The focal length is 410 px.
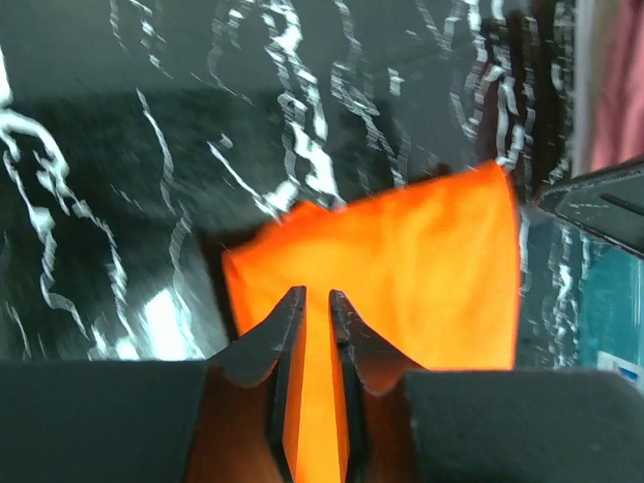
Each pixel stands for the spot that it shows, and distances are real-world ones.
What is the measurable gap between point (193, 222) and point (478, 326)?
21.5 centimetres

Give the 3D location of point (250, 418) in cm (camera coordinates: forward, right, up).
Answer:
(4.8, -0.9, -2.1)

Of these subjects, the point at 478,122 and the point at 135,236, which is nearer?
the point at 135,236

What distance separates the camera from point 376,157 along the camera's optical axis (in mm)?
263

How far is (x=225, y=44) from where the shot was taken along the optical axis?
0.647 ft

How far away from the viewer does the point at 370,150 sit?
26.0 cm

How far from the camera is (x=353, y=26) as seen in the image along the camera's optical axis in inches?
9.47

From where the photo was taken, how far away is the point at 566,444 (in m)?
0.030

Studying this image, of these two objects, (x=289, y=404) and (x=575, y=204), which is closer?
(x=289, y=404)

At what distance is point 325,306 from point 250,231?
57mm

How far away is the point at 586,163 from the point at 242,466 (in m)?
0.449

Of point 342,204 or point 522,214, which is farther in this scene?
point 522,214

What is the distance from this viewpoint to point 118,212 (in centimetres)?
17.9

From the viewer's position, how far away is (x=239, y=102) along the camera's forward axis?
205 millimetres

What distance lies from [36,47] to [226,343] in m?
0.156

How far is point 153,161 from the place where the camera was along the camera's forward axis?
18.4 centimetres

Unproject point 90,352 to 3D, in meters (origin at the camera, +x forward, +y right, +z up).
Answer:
(0.178, -0.103, -0.050)

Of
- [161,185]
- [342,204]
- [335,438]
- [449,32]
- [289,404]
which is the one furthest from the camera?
[449,32]

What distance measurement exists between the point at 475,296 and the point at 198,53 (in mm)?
236

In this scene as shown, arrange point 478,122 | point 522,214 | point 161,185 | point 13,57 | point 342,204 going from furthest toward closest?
point 522,214 > point 478,122 > point 342,204 > point 161,185 > point 13,57

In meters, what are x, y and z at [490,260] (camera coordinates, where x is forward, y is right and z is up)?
(0.298, 0.125, -0.014)

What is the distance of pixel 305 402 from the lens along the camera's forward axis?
213mm

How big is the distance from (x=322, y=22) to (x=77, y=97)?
0.444ft
